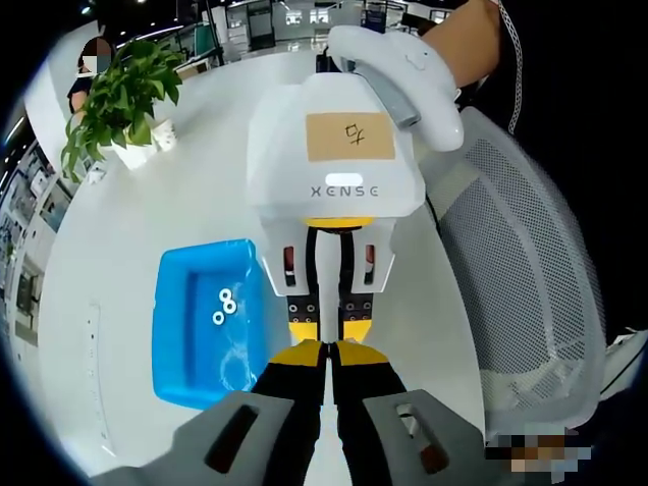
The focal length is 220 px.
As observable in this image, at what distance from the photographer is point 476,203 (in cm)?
24.9

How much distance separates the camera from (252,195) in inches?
2.48

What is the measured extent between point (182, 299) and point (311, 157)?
25.1cm

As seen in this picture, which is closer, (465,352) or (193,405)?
(193,405)

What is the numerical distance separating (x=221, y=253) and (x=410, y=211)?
0.658 feet

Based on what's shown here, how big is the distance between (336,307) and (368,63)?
215 mm

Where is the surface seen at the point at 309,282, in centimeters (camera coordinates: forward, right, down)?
(14.0, -1.0, 2.6)

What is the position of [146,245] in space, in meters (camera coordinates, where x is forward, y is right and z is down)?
(0.266, -0.294, 0.003)

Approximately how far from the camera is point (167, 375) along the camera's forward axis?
0.147 m

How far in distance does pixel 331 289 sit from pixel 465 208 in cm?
22.8

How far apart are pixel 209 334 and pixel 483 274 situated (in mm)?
346

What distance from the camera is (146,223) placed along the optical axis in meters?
0.289

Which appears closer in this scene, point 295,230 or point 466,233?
point 295,230

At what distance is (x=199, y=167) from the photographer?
1.157 ft

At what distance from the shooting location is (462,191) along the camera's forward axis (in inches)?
10.76

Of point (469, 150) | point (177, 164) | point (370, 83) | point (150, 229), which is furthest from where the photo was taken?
point (177, 164)

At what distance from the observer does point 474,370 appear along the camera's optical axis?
0.174 meters

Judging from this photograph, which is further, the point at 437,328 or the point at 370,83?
the point at 437,328

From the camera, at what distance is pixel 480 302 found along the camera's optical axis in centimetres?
22.1

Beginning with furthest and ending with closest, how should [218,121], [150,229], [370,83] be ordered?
1. [218,121]
2. [150,229]
3. [370,83]

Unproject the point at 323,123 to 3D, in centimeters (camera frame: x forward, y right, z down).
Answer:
(5.5, 0.0, -3.4)

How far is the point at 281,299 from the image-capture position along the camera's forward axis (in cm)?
22.9

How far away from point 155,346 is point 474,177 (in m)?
0.451
